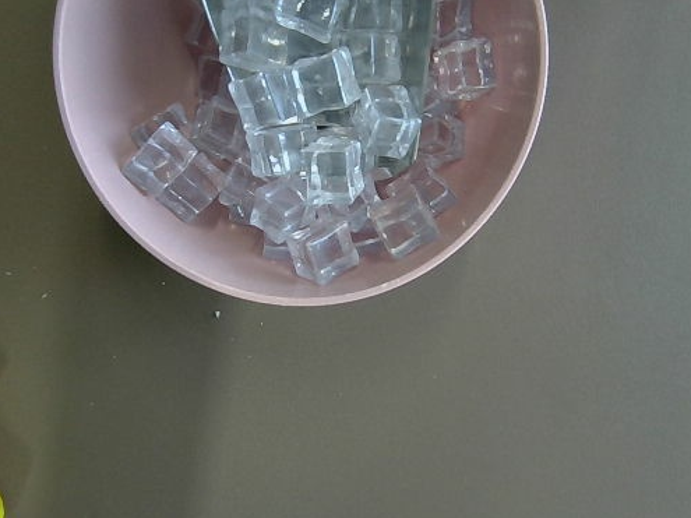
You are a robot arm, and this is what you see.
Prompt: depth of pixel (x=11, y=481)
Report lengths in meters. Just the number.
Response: 0.378

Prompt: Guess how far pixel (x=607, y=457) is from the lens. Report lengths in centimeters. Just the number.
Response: 38.2

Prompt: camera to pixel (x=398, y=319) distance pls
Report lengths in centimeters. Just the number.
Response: 37.1

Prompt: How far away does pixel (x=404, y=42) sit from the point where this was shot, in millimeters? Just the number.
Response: 270

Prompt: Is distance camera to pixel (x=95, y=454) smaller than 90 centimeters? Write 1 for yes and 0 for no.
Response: 1

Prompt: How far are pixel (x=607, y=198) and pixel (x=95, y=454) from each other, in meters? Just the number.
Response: 0.328

